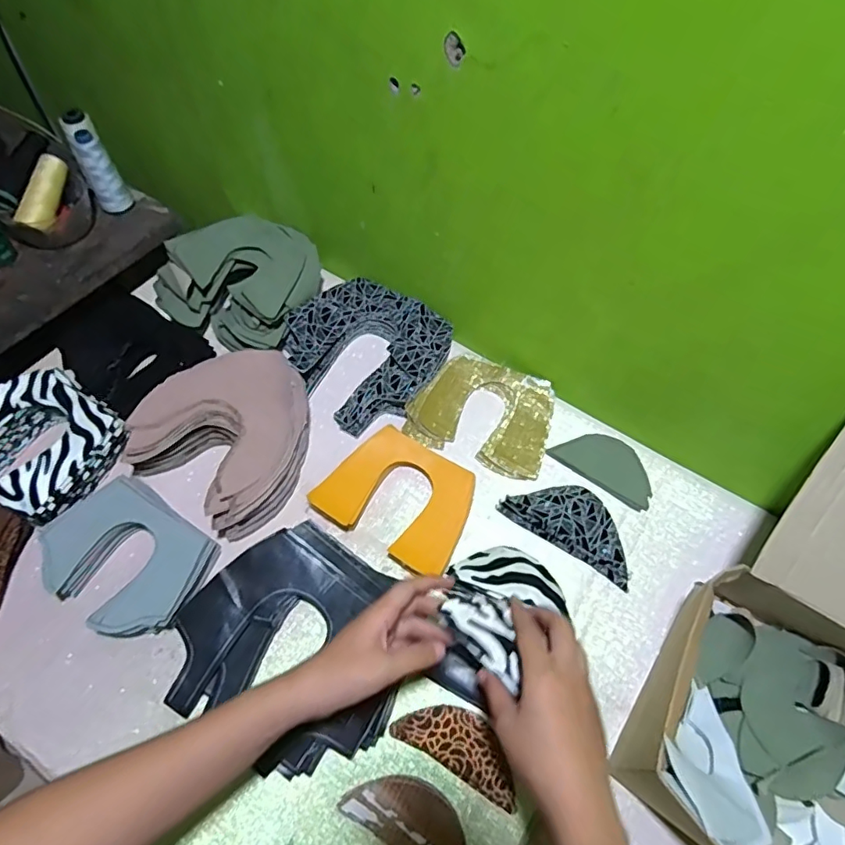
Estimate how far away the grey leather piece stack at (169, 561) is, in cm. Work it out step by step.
Edges: (46, 525), (168, 625)
Physical size ≈ 15.6 cm
Apparent size = √((168 − 46)² + (625 − 525)²) = 158 px
Focal length ≈ 540 px
Distance = focal length × physical size ÷ apparent size = 540 × 15.6 ÷ 158 = 53.3 cm
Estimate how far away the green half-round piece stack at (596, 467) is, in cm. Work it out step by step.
Edges: (551, 447), (647, 509)
Physical size ≈ 13.1 cm
Apparent size = √((647 − 551)² + (509 − 447)²) = 114 px
Distance = focal length × physical size ÷ apparent size = 540 × 13.1 ÷ 114 = 62.1 cm
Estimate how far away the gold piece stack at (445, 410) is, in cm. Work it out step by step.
Edges: (407, 405), (545, 453)
Physical size ≈ 17.5 cm
Apparent size = √((545 − 407)² + (453 − 405)²) = 146 px
Distance = focal length × physical size ÷ apparent size = 540 × 17.5 ÷ 146 = 64.7 cm
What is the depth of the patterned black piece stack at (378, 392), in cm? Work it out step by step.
Edges: (294, 311), (409, 402)
Physical size ≈ 18.3 cm
Apparent size = √((409 − 294)² + (402 − 311)²) = 147 px
Distance = focal length × physical size ÷ apparent size = 540 × 18.3 ÷ 147 = 67.2 cm
